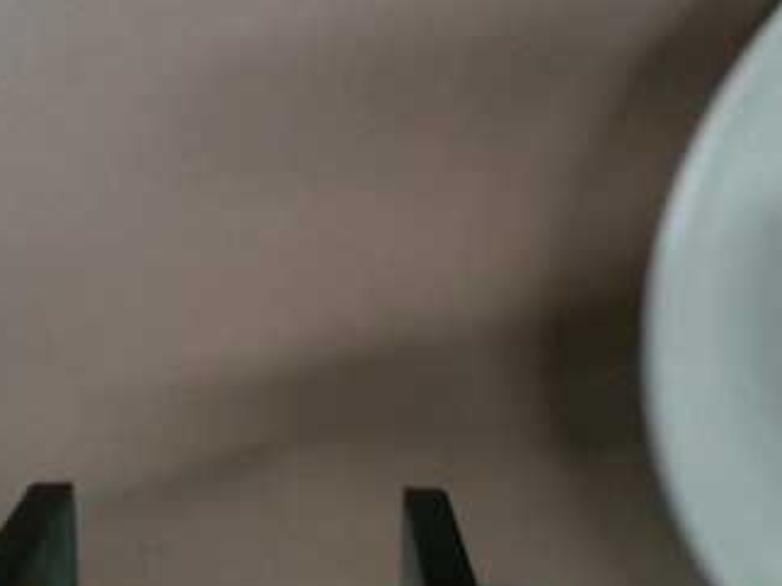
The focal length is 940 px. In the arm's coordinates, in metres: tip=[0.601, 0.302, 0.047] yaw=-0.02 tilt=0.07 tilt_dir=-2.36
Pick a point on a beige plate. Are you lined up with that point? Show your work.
Beige plate: at (691, 313)
Going straight down, the gripper lands at: (266, 416)
Offset right in the image: about 0.090 m
Offset up in the image: about 0.029 m
Image right, in the arm's axes = (cos(yaw), sin(yaw)) = (cos(-0.02), sin(-0.02)) = (1.000, -0.020)
Image up, in the arm's axes = (-sin(yaw), cos(yaw)) = (0.020, 1.000)
Move = offset right * image right + offset up * image up = 0.090 * (1.000, -0.020) + 0.029 * (0.020, 1.000) = (0.091, 0.027) m
Target = tip + move = (0.601, 0.302) + (0.091, 0.027) = (0.692, 0.329) m
Length of the move = sqrt(0.091^2 + 0.027^2) = 0.095 m
Lined up (within 0.02 m)? 0.095 >= 0.02, so no
